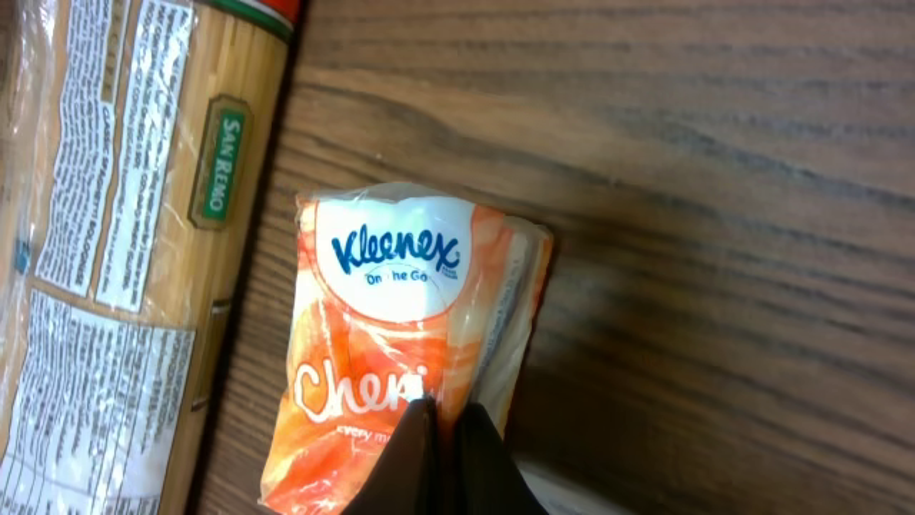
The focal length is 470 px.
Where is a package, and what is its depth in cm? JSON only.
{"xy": [423, 265], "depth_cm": 8.1}
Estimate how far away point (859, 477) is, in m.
0.085
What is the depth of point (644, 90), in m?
0.098
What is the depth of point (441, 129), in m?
0.115
